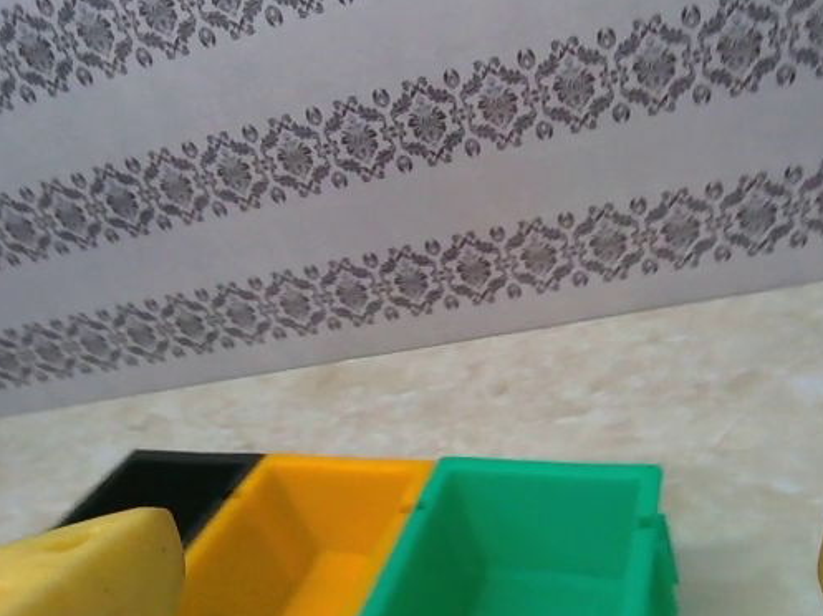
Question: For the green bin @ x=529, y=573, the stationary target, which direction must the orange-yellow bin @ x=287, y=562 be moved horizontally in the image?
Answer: Right.

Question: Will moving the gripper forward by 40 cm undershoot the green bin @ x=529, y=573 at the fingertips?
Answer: No.

